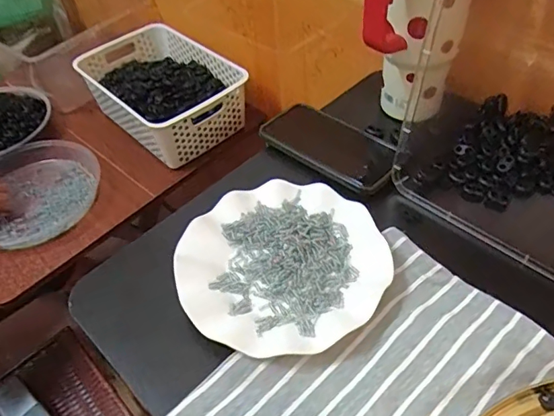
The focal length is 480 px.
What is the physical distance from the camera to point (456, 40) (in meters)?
0.505

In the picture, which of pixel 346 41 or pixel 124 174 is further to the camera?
pixel 124 174

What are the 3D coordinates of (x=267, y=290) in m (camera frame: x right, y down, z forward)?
(-0.008, 0.073, 0.423)

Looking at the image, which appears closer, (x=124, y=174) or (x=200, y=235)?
(x=200, y=235)

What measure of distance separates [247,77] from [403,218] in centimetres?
49.0

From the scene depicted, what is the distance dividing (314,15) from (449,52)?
1.049 ft

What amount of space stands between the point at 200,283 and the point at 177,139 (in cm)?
44.9

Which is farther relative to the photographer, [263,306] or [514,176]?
[514,176]

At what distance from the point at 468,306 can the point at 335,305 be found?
111 mm

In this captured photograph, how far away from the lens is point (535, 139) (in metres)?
0.494

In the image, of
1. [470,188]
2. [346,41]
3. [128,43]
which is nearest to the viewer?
[470,188]

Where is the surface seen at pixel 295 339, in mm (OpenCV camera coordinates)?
(15, 104, 378)

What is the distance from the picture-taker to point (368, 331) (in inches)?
15.61

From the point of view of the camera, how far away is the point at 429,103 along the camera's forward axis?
1.805ft

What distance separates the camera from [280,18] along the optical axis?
80.1cm

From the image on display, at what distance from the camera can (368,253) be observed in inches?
16.77

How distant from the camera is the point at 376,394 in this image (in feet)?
1.185

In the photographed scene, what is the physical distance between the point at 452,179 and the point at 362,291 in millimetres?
174

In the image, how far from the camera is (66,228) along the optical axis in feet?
2.540

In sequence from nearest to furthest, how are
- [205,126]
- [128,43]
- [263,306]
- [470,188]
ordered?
[263,306], [470,188], [205,126], [128,43]

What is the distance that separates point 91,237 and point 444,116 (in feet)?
1.841

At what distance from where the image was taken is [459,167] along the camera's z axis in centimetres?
50.7

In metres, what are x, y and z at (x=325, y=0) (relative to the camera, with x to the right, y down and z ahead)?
(0.074, -0.316, 0.728)
